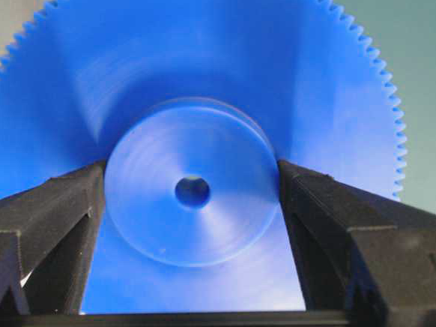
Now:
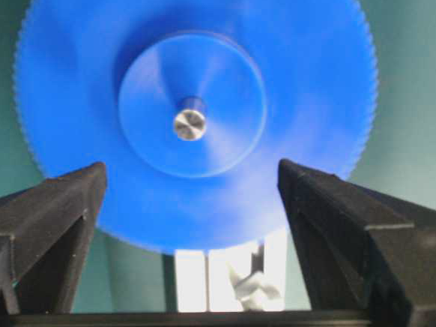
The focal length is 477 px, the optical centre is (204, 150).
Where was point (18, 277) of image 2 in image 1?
on the gripper
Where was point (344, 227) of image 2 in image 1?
on the gripper
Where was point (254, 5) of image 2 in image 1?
out of view
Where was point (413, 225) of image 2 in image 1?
on the gripper
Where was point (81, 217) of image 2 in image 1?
on the gripper
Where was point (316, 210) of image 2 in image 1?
on the gripper
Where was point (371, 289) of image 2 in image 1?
on the gripper
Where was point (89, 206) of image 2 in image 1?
on the gripper
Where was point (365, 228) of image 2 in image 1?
on the gripper
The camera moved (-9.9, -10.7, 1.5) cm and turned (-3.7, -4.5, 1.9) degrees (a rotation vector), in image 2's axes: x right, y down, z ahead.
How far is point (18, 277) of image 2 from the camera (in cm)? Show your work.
In image 1: it moves with the camera, so can't triangulate
Estimated depth ~ 9.9 cm
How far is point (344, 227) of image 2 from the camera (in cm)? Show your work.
In image 1: it moves with the camera, so can't triangulate
Estimated depth ~ 10.6 cm
